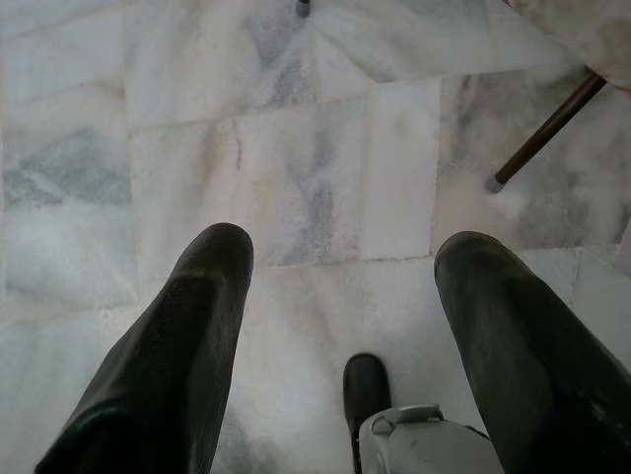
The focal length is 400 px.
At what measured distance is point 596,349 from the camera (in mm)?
62

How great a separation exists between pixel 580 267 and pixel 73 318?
2.752 ft

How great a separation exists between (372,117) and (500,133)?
8.37 inches

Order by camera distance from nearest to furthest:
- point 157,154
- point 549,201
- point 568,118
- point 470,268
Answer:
1. point 470,268
2. point 568,118
3. point 549,201
4. point 157,154

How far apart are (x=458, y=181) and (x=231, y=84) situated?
432 millimetres

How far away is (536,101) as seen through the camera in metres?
0.658

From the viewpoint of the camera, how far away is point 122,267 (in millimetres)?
685

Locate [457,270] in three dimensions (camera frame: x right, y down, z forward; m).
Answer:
(0.032, 0.009, 0.092)

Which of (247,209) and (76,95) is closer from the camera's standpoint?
(247,209)

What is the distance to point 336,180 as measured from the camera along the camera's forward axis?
26.26 inches

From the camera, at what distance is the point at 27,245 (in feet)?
2.348

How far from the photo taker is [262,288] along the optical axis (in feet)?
2.141

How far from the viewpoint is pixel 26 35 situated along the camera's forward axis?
0.812 metres

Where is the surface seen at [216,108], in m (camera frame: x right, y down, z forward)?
(-0.185, -0.223, 0.712)

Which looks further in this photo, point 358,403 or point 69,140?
point 69,140

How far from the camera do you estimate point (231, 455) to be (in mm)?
621

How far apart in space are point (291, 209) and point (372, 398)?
1.041 ft
